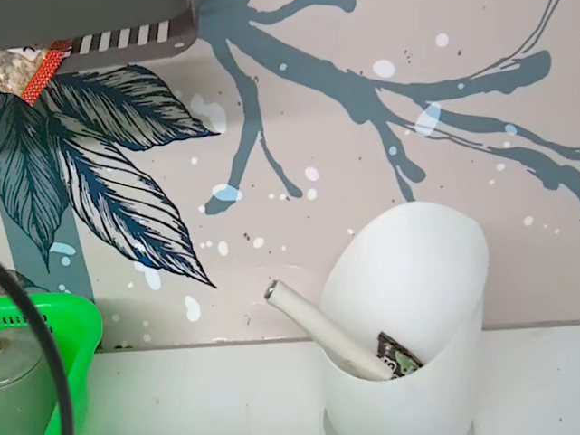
> Which one is more in the foreground, the surface at 328,354 or the surface at 88,279?
The surface at 328,354
> Camera-to-surface at 74,101 range? Round it.
Roughly 23 inches
> What's the as-the-crow-flies distance from the surface at 328,354 to the surface at 88,279? Round it.
Roughly 13 inches
> Kindly provide the distance between the surface at 452,141 and the surface at 74,101. Round it.
Roughly 15 inches
